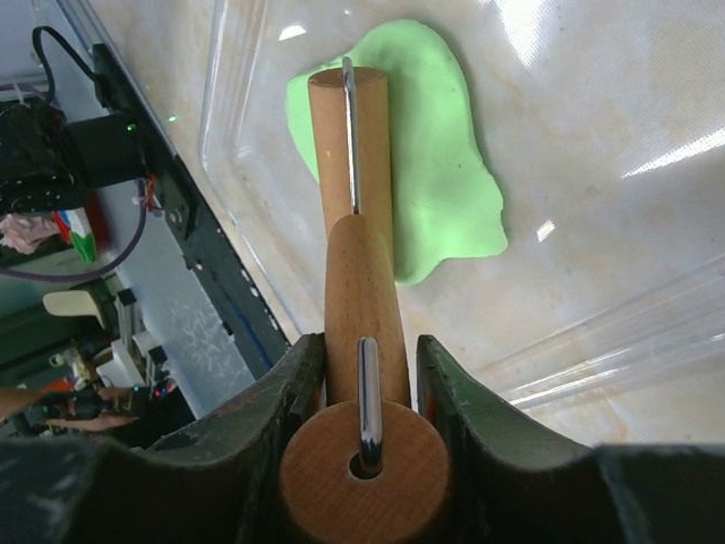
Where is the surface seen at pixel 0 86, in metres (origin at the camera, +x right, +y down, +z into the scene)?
(-0.510, -0.262, 0.712)

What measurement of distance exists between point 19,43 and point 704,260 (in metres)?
0.83

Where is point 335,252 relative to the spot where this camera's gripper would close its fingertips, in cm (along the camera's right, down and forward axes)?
(-1.2, -2.8, 1.4)

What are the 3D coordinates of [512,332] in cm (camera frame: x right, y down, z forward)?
(6.4, 2.6, 20.6)

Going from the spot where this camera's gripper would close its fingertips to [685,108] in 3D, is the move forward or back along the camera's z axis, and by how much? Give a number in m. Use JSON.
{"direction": "back", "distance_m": 0.025}

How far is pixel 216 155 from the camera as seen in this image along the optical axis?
0.38 meters

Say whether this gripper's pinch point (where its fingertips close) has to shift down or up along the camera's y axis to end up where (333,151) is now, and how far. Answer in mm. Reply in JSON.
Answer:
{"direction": "up", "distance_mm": 67}

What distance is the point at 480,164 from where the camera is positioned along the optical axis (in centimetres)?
18.1

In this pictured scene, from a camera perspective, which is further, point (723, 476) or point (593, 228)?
point (593, 228)

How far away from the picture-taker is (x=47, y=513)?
0.103 feet

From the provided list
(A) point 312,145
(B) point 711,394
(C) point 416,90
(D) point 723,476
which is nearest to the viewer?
(D) point 723,476

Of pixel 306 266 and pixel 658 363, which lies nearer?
pixel 658 363

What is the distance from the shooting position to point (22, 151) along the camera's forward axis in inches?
15.85

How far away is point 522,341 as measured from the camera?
0.667 feet

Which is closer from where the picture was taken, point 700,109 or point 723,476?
point 723,476

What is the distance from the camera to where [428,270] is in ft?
0.74

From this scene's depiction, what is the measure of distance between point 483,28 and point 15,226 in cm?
350.4

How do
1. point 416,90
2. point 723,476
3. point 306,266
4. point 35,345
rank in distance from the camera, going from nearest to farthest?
point 723,476, point 416,90, point 306,266, point 35,345

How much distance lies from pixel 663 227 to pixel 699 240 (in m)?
0.01

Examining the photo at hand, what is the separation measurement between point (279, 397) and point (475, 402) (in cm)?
3.6

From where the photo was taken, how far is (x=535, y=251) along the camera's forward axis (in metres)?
0.18

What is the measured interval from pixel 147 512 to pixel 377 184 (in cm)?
17.0

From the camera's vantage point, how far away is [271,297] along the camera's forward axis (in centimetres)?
40.8

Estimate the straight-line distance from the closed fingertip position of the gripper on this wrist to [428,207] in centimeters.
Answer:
7.9

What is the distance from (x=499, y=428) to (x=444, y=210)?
135 millimetres

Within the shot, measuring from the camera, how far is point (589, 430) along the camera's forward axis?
193 mm

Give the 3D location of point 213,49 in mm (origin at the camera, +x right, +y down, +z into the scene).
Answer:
(-95, -142, 317)
